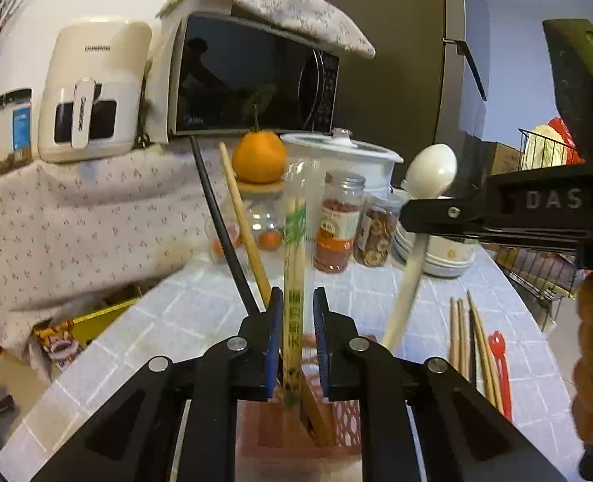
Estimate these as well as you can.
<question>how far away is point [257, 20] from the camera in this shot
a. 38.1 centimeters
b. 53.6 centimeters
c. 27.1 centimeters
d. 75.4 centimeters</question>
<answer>a</answer>
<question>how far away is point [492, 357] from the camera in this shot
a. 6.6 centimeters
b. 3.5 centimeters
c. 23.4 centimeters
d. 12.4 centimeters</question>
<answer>c</answer>
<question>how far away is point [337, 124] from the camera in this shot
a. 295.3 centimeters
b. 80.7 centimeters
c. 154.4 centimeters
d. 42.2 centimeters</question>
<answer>b</answer>
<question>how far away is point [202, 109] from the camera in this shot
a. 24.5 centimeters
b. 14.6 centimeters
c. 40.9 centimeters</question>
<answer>c</answer>
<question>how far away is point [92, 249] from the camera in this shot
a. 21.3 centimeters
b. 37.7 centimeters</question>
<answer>b</answer>
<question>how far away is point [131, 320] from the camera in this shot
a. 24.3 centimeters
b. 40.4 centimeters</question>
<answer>a</answer>
